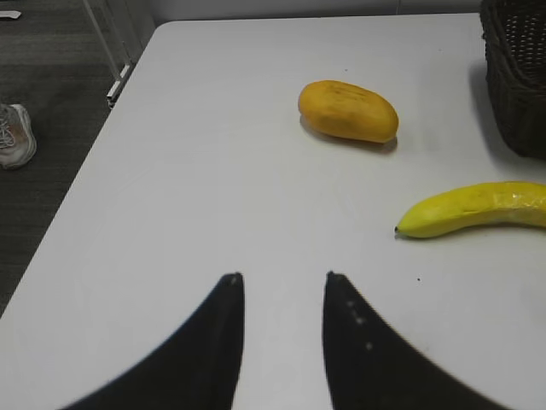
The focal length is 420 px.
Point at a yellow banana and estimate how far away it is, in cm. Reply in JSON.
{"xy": [473, 208], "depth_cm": 35.1}
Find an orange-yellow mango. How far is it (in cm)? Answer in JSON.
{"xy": [349, 111], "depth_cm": 41.4}
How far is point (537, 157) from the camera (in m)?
0.420
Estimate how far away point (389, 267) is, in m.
0.355
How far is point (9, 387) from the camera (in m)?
0.316
